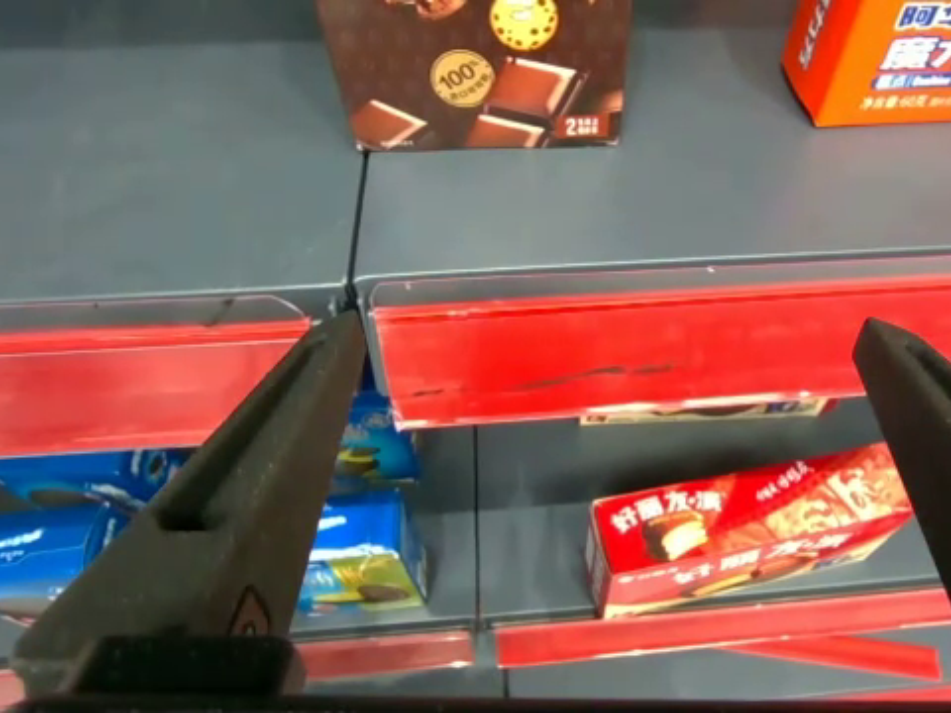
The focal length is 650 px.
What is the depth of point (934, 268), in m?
0.20
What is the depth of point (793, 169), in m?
0.22
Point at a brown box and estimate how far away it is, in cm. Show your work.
Pixel: (466, 72)
Endpoints: (337, 75), (623, 75)
Apparent span = 623 - 337 = 286 px
Physical span ≈ 8.9 cm
Depth = focal length * physical span / apparent span = 650 * 8.9 / 286 = 20.2 cm
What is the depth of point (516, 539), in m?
0.55
